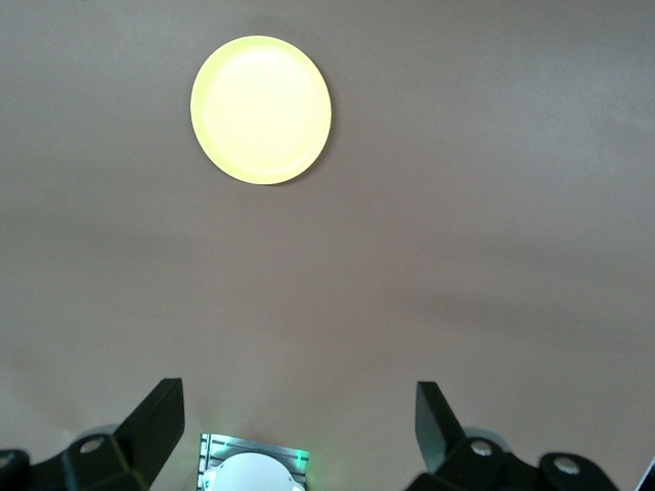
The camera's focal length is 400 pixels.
Determine the axial distance between the fingertips and the yellow plate located at (260, 96). Give it in centimeters. Digits only. 38.6
Robot, how far up or down in your own frame do you need to shift to line up with the yellow plate located at (260, 96), in centimeters? Digits only. Use signs: + is up. 21.5
distance left right from fingers to the yellow plate located at (260, 96), in centimeters? Digits only. Use signs: + is left. 7.7
